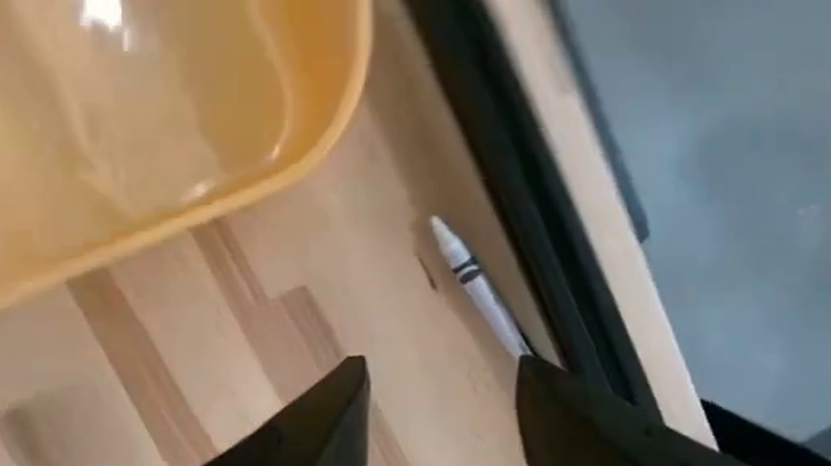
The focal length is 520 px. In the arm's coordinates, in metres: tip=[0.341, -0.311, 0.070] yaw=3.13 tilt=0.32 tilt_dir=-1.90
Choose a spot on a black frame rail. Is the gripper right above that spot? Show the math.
Black frame rail: at (509, 191)
Going straight down, the gripper lands at: (409, 328)
Error right in the picture: about 0.031 m
Error up in the picture: about 0.047 m
Picture right, in the arm's axes = (cos(yaw), sin(yaw)) = (cos(3.13), sin(3.13)) = (-1.000, 0.012)
Picture up, in the arm's axes = (-sin(yaw), cos(yaw)) = (-0.012, -1.000)
Move = error right * picture right + error up * picture up = 0.031 * (-1.000, 0.012) + 0.047 * (-0.012, -1.000) = (-0.032, -0.047) m
New position = tip + move = (0.341, -0.311) + (-0.032, -0.047) = (0.309, -0.358) m
Length of the move = sqrt((-0.032)^2 + (-0.047)^2) = 0.057 m
Lined up (within 0.02 m)? 0.057 >= 0.02, so no
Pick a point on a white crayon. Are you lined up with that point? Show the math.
White crayon: at (474, 295)
Going straight down, the gripper lands at: (409, 328)
Error right in the picture: about 0.023 m
Error up in the picture: about 0.011 m
Picture right, in the arm's axes = (cos(yaw), sin(yaw)) = (cos(3.13), sin(3.13)) = (-1.000, 0.012)
Picture up, in the arm's axes = (-sin(yaw), cos(yaw)) = (-0.012, -1.000)
Move = error right * picture right + error up * picture up = 0.023 * (-1.000, 0.012) + 0.011 * (-0.012, -1.000) = (-0.023, -0.011) m
New position = tip + move = (0.341, -0.311) + (-0.023, -0.011) = (0.318, -0.322) m
Length of the move = sqrt((-0.023)^2 + (-0.011)^2) = 0.025 m
Lined up (within 0.02 m)? 0.025 >= 0.02, so no
